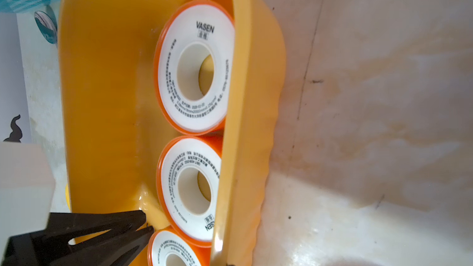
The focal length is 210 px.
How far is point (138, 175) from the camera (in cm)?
22.3
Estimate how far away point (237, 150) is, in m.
0.075
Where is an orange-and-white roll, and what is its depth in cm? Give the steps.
Pixel: (187, 177)
Edges: (181, 237), (192, 136)
Size in the image = √((192 − 181)² + (237 − 136)²) = 102 px
Physical size ≈ 7.1 cm
Depth = focal length × physical size / size in the image = 210 × 7.1 / 102 = 14.6 cm
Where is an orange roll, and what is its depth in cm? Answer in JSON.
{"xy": [173, 256], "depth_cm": 17.2}
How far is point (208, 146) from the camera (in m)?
0.130
